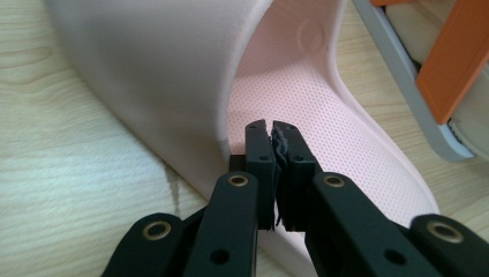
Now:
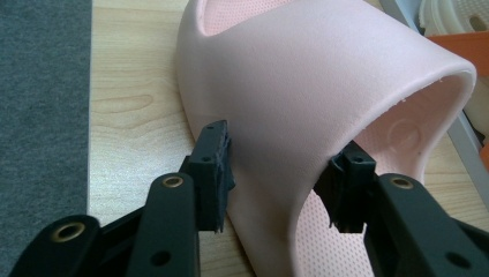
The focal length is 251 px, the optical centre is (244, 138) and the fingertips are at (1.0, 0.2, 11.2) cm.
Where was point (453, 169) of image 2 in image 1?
[392, 100]
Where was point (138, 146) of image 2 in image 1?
[38, 100]
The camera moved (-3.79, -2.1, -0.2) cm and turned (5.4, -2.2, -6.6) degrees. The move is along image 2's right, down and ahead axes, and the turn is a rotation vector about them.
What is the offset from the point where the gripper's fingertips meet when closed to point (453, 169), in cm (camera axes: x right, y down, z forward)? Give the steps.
Match in image 1: (392, 100)
Lens distortion: small
Without the rotation = (392, 100) rotated by (-5.4, 2.2, 6.6) degrees = (406, 141)
Shift in x = 406 - 453 = -47 px
Pixels from centre = 406 - 244 = 162 px
Depth = (focal length * move right - pixels from centre * move ahead) / shift = (251 * (-3.79) - 162 * (-0.2)) / (-47) = (-951.29 - (-32.4)) / (-47) = -918.89 / (-47) = 19.6 cm
Right of the camera ≈ 16.5 cm
Down from the camera ≈ 2.4 cm
Offset = (right, down, depth) - fingertips = (16.5, 2.4, 19.6) - (1.0, 0.2, 11.2) = (15.5, 2.2, 8.4) cm
Would closing now pinch that exact spot? no
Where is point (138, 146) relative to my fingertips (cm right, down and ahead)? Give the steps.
Match in image 1: (38, 100)
Lens distortion: small
Without the rotation = (38, 100) rotated by (-5.4, 2.2, 6.6) degrees = (60, 103)
Shift in x = 60 - 138 = -78 px
Pixels from centre = 60 - 244 = -184 px
Depth = (focal length * move right - pixels from centre * move ahead) / shift = (251 * (-3.79) - (-184) * (-0.2)) / (-78) = (-951.29 - 36.8) / (-78) = -988.09 / (-78) = 12.7 cm
Right of the camera = (x - centre x) * depth / focal length = (138 - 244) * 12.7 / 251 = -5.4 cm
Down from the camera = (y - centre y) * depth / focal length = (146 - 138) * 12.7 / 251 = 0.4 cm
Offset = (right, down, depth) - fingertips = (-5.4, 0.4, 12.7) - (1.0, 0.2, 11.2) = (-6.4, 0.2, 1.5) cm
Would closing now pinch that exact spot? no
